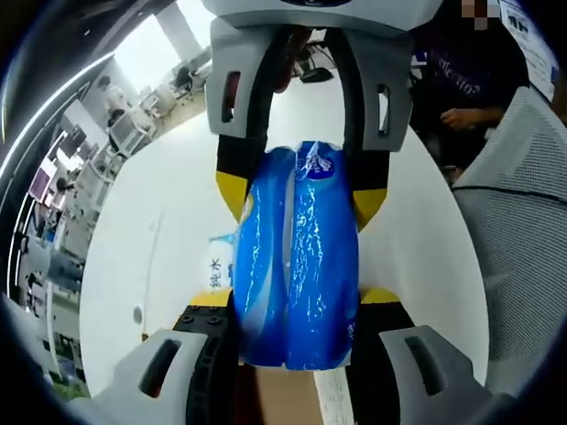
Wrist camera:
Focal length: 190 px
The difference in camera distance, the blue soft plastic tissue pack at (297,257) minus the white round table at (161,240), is -26.5 cm.
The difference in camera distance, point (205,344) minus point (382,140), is -2.7 cm.
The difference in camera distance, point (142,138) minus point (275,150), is 201.0 cm.
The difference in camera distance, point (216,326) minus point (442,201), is -14.2 cm.
